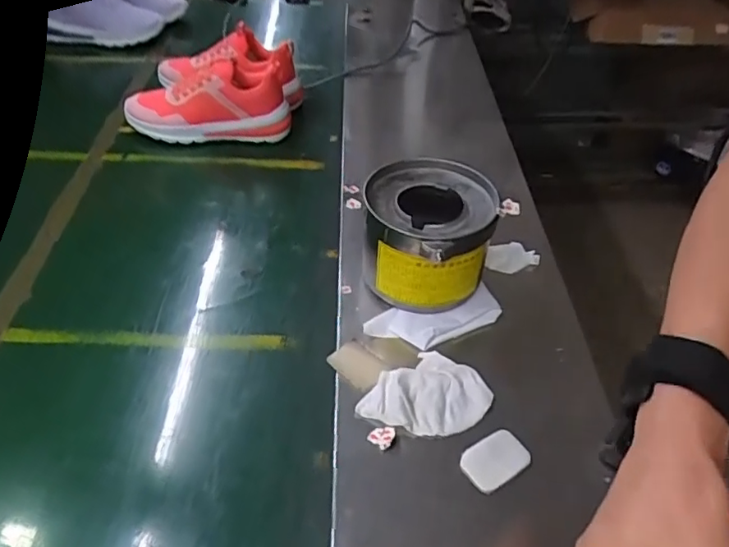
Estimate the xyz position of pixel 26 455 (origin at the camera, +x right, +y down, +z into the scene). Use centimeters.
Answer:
(-30.8, 16.6, 51.1)

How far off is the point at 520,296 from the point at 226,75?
52.6 centimetres

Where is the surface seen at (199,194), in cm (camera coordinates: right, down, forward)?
(-24.2, -11.6, 82.1)

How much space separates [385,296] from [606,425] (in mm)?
254

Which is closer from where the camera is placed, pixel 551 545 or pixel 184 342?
pixel 551 545

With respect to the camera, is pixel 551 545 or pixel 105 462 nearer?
pixel 551 545

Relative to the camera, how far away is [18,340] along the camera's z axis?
1.979 feet

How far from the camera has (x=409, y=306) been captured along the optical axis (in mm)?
613

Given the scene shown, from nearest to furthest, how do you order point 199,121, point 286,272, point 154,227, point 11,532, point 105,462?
1. point 11,532
2. point 105,462
3. point 286,272
4. point 154,227
5. point 199,121

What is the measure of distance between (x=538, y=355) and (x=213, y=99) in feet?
1.95

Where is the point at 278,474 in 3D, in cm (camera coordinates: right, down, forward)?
(-7.9, 18.6, 51.9)

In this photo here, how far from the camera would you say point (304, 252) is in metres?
0.71

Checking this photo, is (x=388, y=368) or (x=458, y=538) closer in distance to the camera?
(x=458, y=538)

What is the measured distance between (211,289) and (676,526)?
0.55 meters

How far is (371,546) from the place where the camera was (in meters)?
0.44

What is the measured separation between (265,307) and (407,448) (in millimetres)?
253

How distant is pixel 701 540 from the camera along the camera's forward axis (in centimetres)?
22.9

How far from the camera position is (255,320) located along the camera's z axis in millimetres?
652

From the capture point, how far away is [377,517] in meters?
0.46

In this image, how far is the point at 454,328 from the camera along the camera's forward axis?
595mm

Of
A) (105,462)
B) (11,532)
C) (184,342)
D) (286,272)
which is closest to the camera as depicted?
(11,532)

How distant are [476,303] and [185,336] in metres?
0.32

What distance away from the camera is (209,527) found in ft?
1.59
